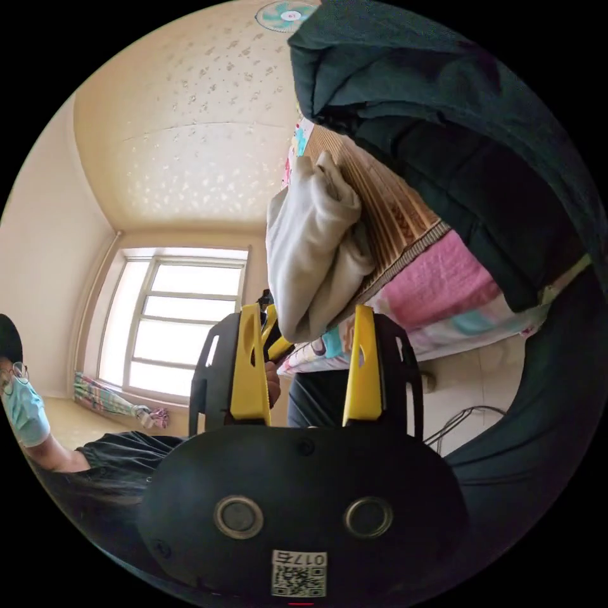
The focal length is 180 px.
<question>distance camera the spot at pixel (211, 265)
Measure in meters. Answer in JSON.</question>
<answer>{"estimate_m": 2.00}</answer>
<question>Is the separation between the spot at pixel (151, 282) and the camera under 0.9 meters? Answer in JSON.</question>
<answer>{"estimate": false}</answer>
<question>In terms of depth, which comes first from the camera: the spot at pixel (365, 389) or the spot at pixel (185, 369)? Answer in JSON.</question>
<answer>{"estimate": "spot at pixel (365, 389)"}</answer>
<question>Where along the depth axis is the spot at pixel (147, 308), counting from the camera? Measure in meters. Answer in JSON.</question>
<answer>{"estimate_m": 1.67}</answer>
<question>How far is the spot at pixel (184, 280) from where the picture was taken? Measure in meters. Answer in JSON.</question>
<answer>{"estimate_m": 1.89}</answer>
<question>How far is the spot at pixel (154, 285) from me, looking through this camera? Measure in meters. Answer in JSON.</question>
<answer>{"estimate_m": 1.77}</answer>
<question>Compute the norm of the vector from the spot at pixel (185, 369) to the spot at pixel (365, 389). Measure in meters. Answer in JSON.</question>
<answer>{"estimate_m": 2.08}</answer>
<question>Measure the spot at pixel (147, 308) to the spot at pixel (184, 280), straight line. Measure in meters. Answer in JSON.</question>
<answer>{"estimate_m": 0.60}</answer>
